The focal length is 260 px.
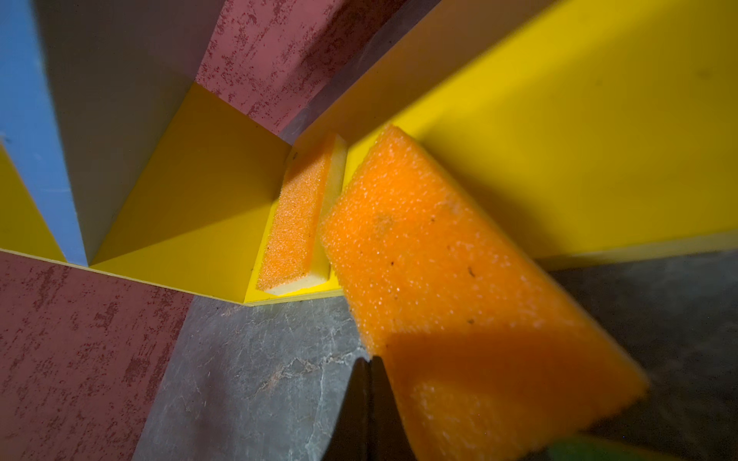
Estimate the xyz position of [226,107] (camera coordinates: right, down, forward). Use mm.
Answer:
(-158, -126, 300)

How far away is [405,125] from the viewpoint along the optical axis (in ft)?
0.559

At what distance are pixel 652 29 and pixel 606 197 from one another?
0.059m

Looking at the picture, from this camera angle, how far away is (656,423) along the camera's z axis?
0.066m

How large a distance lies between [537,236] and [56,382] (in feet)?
2.186

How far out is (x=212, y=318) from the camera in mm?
363

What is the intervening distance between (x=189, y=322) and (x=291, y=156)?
0.337 meters

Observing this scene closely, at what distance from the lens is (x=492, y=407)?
71mm

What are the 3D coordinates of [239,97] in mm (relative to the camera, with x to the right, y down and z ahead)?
(-220, -211, 463)

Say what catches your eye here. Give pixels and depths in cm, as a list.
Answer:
- orange sponge [459,287]: 8.5 cm

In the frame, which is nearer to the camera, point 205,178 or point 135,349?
point 205,178

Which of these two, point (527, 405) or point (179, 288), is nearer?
point (527, 405)

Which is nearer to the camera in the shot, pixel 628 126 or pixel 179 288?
pixel 628 126

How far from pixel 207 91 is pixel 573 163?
34.0 centimetres

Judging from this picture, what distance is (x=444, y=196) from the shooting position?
0.102 metres

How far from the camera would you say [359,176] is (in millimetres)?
146

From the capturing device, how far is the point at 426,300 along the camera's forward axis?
0.305 feet

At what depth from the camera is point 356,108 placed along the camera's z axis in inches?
9.27
